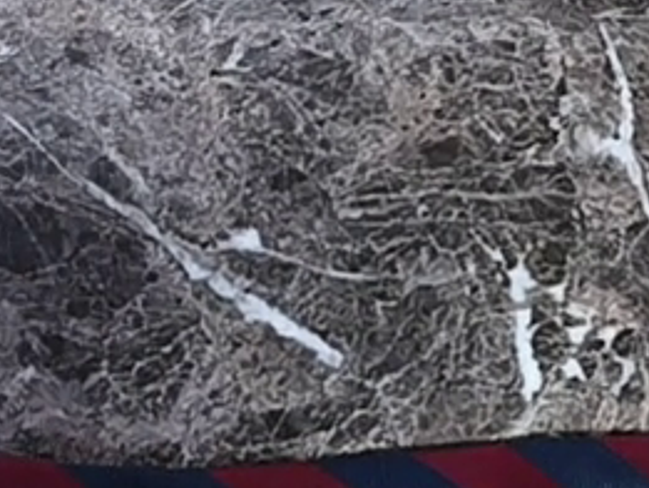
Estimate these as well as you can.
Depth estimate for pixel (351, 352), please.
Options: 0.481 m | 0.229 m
0.229 m
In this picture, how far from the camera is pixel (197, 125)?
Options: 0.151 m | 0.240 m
0.240 m
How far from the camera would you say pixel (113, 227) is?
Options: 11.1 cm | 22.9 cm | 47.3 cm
22.9 cm
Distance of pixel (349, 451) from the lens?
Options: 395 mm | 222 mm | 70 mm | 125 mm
222 mm
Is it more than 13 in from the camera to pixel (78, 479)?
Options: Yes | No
No
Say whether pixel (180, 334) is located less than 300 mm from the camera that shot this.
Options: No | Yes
Yes
